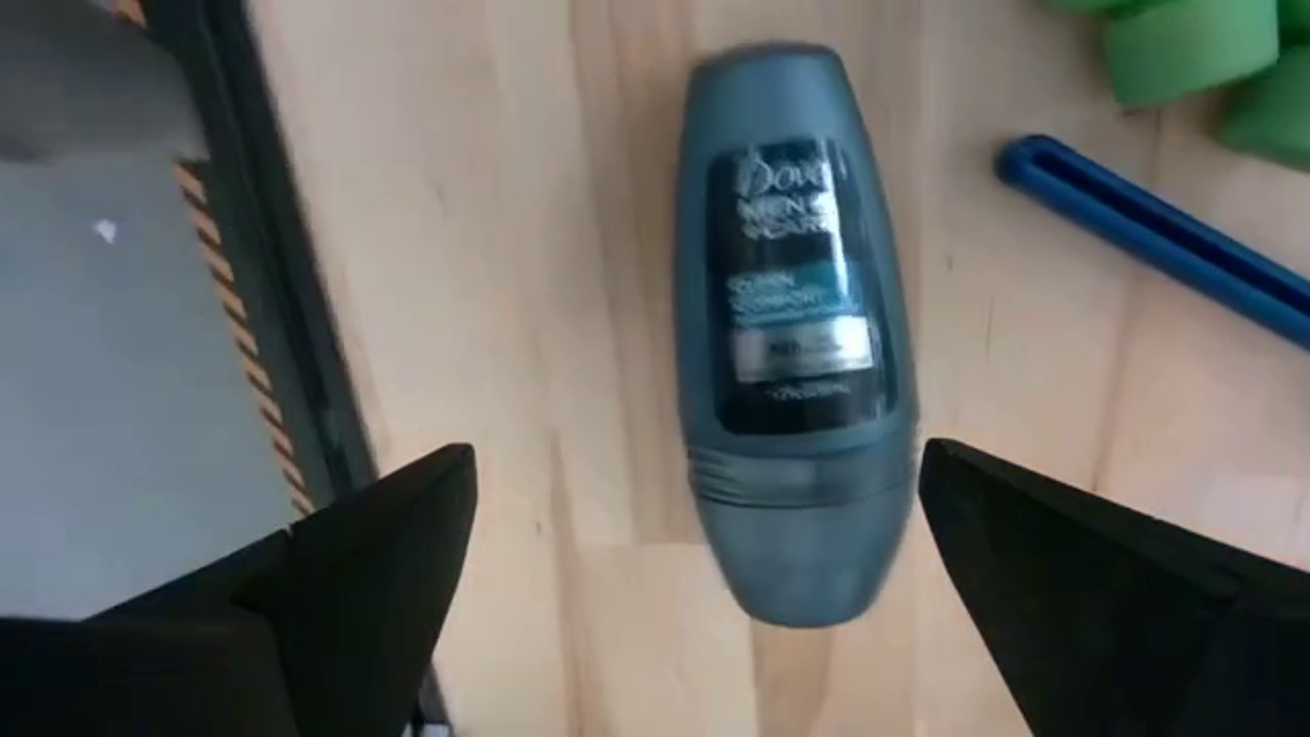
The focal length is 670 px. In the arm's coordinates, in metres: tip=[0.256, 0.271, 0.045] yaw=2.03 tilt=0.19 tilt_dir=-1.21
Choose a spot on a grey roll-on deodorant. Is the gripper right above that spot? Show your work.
Grey roll-on deodorant: at (791, 326)
Spot straight below the gripper: (723, 444)
Offset right in the picture: about 0.011 m
Offset up in the picture: about 0.022 m
Picture right, in the arm's axes = (cos(yaw), sin(yaw)) = (cos(2.03), sin(2.03)) = (-0.443, 0.896)
Picture up, in the arm's axes = (-sin(yaw), cos(yaw)) = (-0.896, -0.443)
Move = offset right * picture right + offset up * picture up = 0.011 * (-0.443, 0.896) + 0.022 * (-0.896, -0.443) = (-0.025, 0.000) m
Goal = tip + move = (0.256, 0.271) + (-0.025, 0.000) = (0.231, 0.271) m
Length of the move = sqrt((-0.025)^2 + 0.000^2) = 0.025 m
Lined up (within 0.02 m)? 0.025 >= 0.02, so no
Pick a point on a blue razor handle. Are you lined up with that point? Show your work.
Blue razor handle: at (1147, 234)
Spot straight below the gripper: (723, 444)
Offset right in the picture: about 0.078 m
Offset up in the picture: about 0.035 m
Picture right, in the arm's axes = (cos(yaw), sin(yaw)) = (cos(2.03), sin(2.03)) = (-0.443, 0.896)
Picture up, in the arm's axes = (-sin(yaw), cos(yaw)) = (-0.896, -0.443)
Move = offset right * picture right + offset up * picture up = 0.078 * (-0.443, 0.896) + 0.035 * (-0.896, -0.443) = (-0.066, 0.054) m
Goal = tip + move = (0.256, 0.271) + (-0.066, 0.054) = (0.190, 0.325) m
Length of the move = sqrt((-0.066)^2 + 0.054^2) = 0.085 m
Lined up (within 0.02 m)? 0.085 >= 0.02, so no
